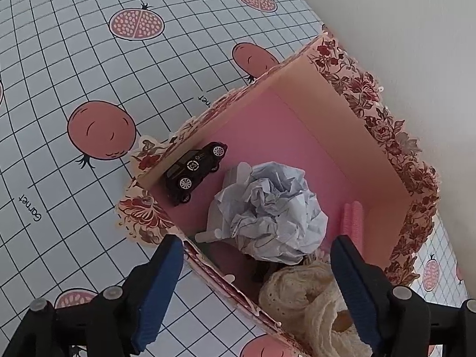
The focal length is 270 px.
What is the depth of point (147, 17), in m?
0.289
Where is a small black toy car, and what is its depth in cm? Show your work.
Location: (186, 174)
Opposite edges: (168, 196), (218, 142)
Span in the image = sqrt((218 - 168)^2 + (196 - 142)^2) = 74 px
Actual span ≈ 6.6 cm
Distance from the camera = focal length * actual span / span in the image = 270 * 6.6 / 74 = 24.1 cm
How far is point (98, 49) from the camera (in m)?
0.249
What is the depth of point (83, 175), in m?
0.214
